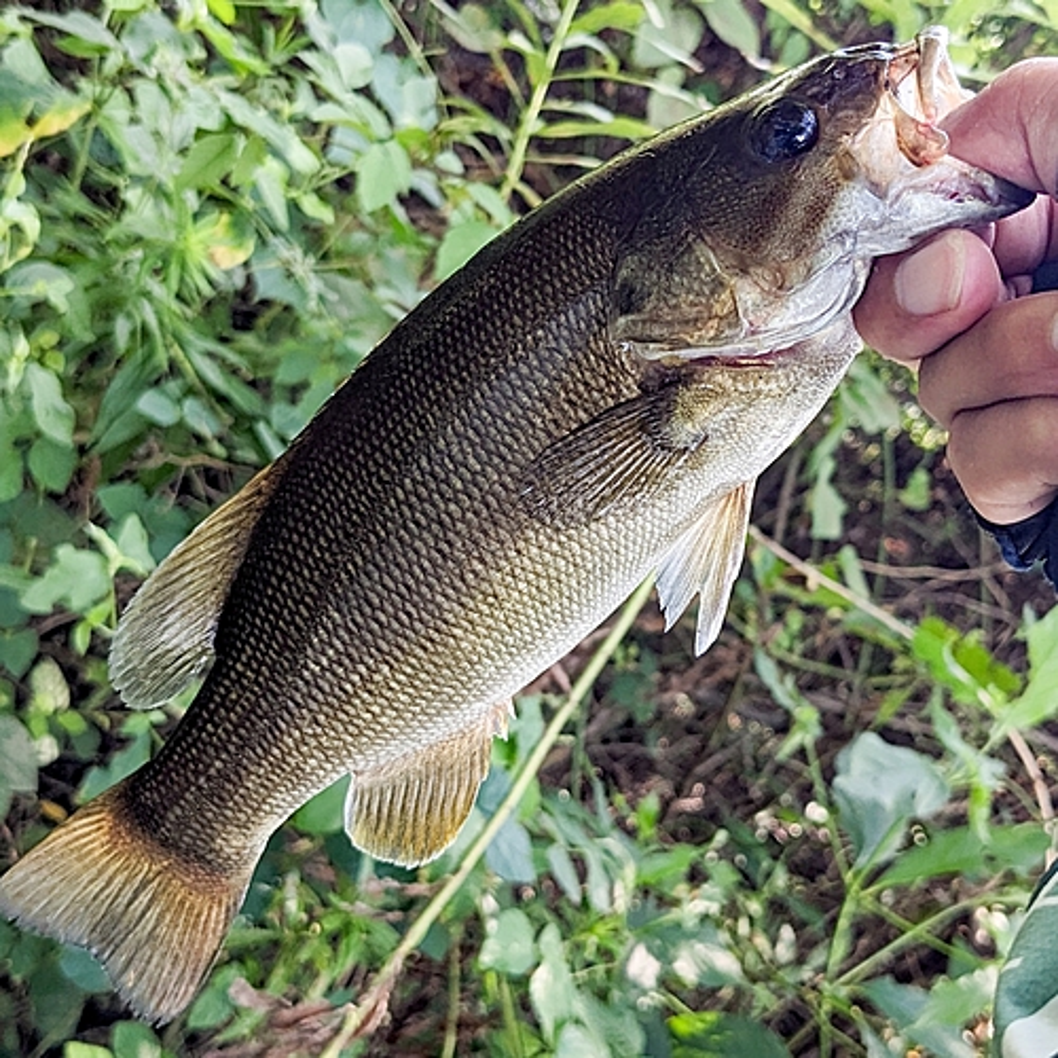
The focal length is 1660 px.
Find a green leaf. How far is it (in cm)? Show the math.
Pixel: (883, 794)
Opposite edges: (868, 862), (896, 745)
Size in pixels = √((896 - 868)² + (862 - 745)²) = 120 px
Physical size ≈ 3.7 cm
Depth = focal length · physical size / size in pixels = 1660 · 3.7 / 120 = 51.2 cm
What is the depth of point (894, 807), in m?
0.511
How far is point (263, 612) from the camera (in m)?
0.407
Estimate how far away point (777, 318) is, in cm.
37.3
